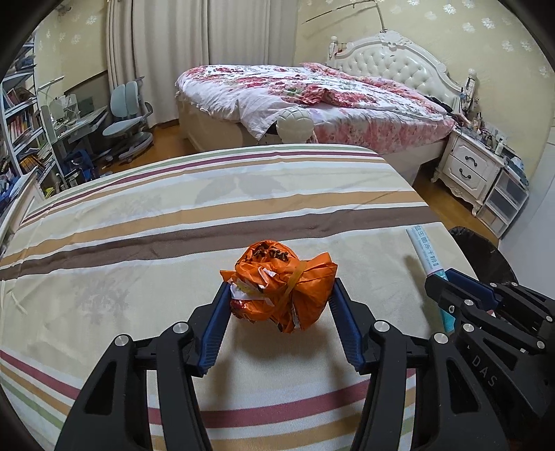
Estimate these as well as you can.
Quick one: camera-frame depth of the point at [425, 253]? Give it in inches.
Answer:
5.6 inches
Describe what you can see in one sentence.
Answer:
Black gripper fingers are at a crumpled orange object over a striped surface, with a bed, a desk and shelves in the room behind.
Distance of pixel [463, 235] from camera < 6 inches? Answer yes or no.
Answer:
no
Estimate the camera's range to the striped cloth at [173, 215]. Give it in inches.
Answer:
7.7 inches
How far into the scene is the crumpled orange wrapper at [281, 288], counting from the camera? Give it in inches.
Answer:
3.8 inches
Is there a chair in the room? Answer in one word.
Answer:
Yes
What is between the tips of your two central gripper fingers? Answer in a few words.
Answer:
A crumpled orange object
